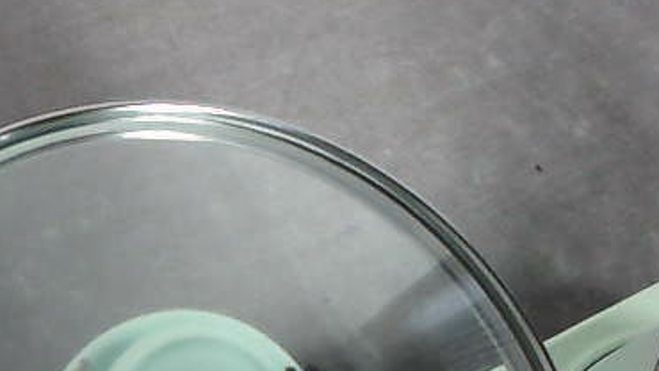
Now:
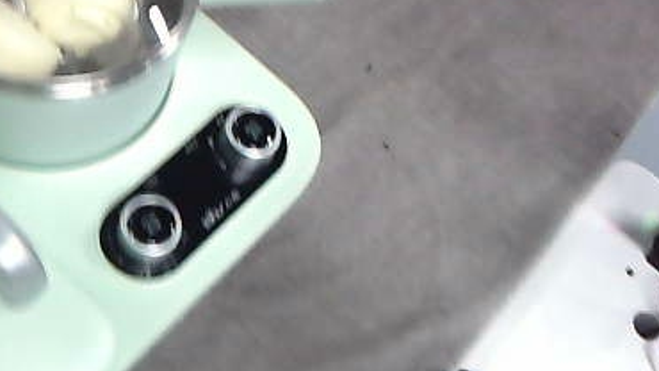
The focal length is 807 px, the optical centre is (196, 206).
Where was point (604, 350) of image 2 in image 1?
out of view
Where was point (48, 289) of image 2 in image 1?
out of view
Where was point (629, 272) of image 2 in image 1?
out of view
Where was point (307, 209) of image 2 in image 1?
out of view
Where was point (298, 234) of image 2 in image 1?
out of view
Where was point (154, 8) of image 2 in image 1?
out of view
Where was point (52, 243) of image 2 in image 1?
out of view
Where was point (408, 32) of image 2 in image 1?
out of view
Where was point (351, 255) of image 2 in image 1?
out of view
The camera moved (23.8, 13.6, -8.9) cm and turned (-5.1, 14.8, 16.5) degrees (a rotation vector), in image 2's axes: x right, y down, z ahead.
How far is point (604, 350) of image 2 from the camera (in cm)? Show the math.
In image 1: out of view, so can't triangulate
Depth ≈ 52.3 cm
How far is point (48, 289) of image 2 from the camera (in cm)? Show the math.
In image 1: out of view, so can't triangulate
Depth ≈ 38.7 cm
